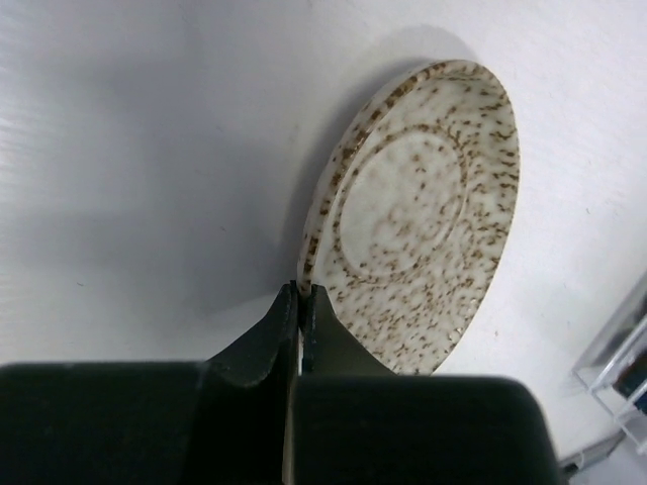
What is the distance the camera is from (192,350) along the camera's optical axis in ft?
0.499

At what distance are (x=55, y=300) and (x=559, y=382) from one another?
0.434 metres

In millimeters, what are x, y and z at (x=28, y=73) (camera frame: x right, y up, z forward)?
(-67, 39, 89)

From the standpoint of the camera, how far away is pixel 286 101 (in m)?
0.120

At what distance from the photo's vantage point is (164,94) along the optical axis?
0.340ft

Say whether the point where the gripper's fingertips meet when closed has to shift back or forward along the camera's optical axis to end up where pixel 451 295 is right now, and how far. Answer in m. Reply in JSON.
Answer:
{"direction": "forward", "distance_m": 0.052}

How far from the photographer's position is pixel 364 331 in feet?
0.602

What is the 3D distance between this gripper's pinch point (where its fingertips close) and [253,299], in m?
0.021

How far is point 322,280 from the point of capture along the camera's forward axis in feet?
0.501

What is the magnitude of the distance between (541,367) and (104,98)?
1.233 ft

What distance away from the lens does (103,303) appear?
0.412 feet

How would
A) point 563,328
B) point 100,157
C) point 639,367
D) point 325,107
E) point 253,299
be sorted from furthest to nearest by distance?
1. point 639,367
2. point 563,328
3. point 253,299
4. point 325,107
5. point 100,157

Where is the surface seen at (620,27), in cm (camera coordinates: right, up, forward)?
(13.0, 9.5, 17.1)

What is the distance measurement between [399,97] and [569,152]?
0.128 metres

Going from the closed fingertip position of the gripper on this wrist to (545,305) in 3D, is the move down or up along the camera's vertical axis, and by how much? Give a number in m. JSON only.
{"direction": "down", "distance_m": 0.026}

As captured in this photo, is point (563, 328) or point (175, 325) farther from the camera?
point (563, 328)

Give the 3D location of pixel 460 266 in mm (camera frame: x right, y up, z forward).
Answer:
(68, -10, 193)

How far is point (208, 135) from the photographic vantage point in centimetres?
11.4

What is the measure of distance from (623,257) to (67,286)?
1.184ft

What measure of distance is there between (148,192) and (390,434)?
0.346ft

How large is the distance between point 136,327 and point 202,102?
0.079m

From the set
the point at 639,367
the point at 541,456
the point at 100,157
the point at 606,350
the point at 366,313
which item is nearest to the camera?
the point at 541,456

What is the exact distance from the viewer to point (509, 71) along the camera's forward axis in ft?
0.507

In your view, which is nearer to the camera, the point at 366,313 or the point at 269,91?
the point at 269,91

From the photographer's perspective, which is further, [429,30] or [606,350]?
[606,350]

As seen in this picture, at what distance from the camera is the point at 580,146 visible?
7.98 inches

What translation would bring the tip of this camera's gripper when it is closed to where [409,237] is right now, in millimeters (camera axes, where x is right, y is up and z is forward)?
(43, 21, 17)
